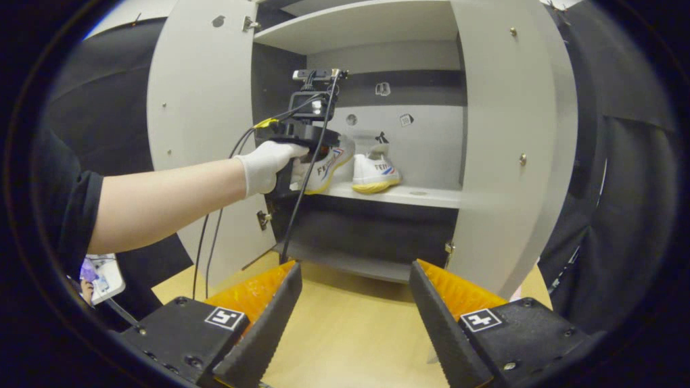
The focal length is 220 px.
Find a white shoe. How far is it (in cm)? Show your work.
Pixel: (375, 174)
Endpoints: (352, 179), (390, 163)
Size in the image = √((390 − 352)² + (179 − 163)²) = 41 px
True size ≈ 7.6 cm
Depth = focal length × true size / size in the image = 220 × 7.6 / 41 = 40.8 cm
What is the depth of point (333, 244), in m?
0.59
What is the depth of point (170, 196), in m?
0.16
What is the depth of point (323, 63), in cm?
57.5
